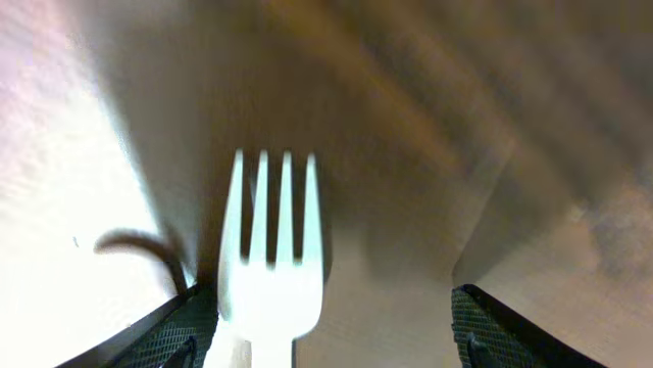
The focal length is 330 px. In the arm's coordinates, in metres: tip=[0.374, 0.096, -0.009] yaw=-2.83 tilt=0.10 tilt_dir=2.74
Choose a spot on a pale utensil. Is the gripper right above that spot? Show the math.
Pale utensil: at (268, 292)
Spot straight below the gripper: (326, 301)
Gap right in the image ≈ -0.015 m
Gap up in the image ≈ 0.008 m
Image right, in the arm's axes = (cos(yaw), sin(yaw)) = (cos(-2.83), sin(-2.83)) = (-0.952, -0.307)
Image up, in the arm's axes = (-sin(yaw), cos(yaw)) = (0.307, -0.952)
Move = gap right · image right + gap up · image up = -0.015 · (-0.952, -0.307) + 0.008 · (0.307, -0.952) = (0.017, -0.003) m
Target = tip + move = (0.374, 0.096) + (0.017, -0.003) = (0.391, 0.093) m
Distance to move = √(0.017² + (-0.003)²) = 0.017 m
Lined up (within 0.02 m)? 0.017 < 0.02, so yes
